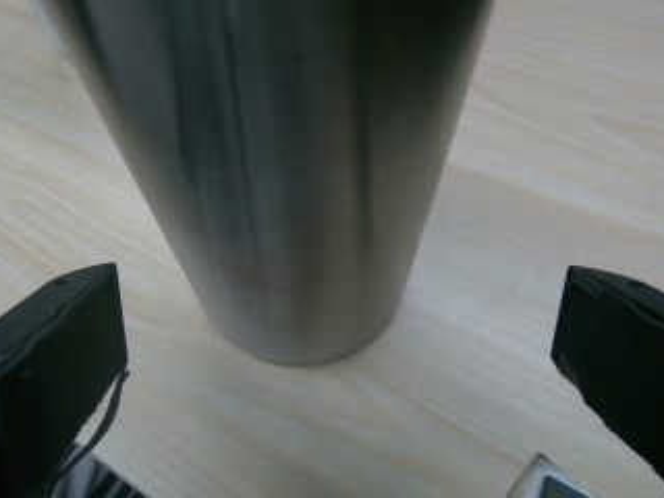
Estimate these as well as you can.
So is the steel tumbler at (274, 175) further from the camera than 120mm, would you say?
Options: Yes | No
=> No
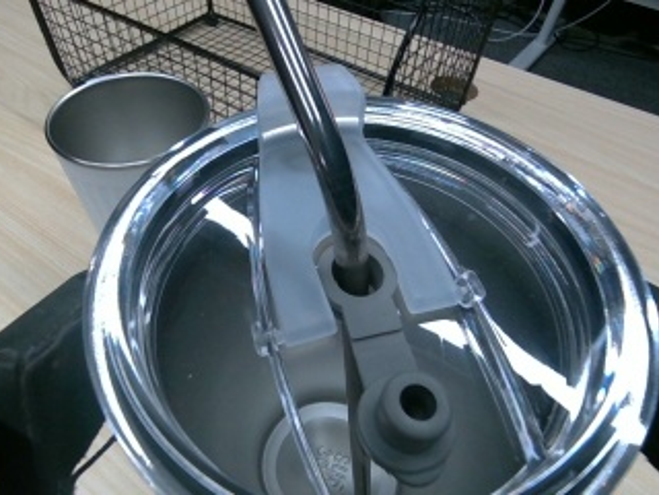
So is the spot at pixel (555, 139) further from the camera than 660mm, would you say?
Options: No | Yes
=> No
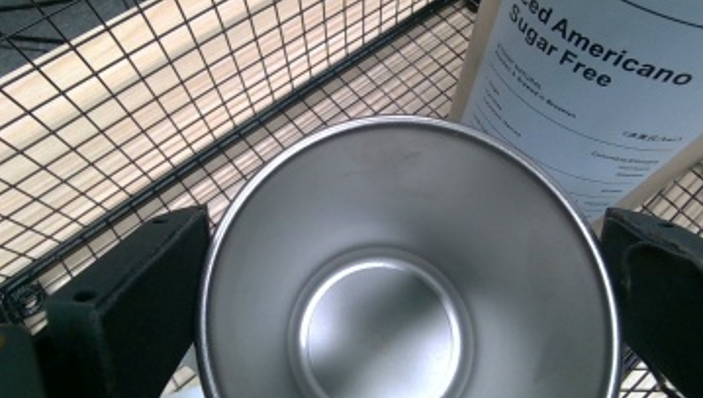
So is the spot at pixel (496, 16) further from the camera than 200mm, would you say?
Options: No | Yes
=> No
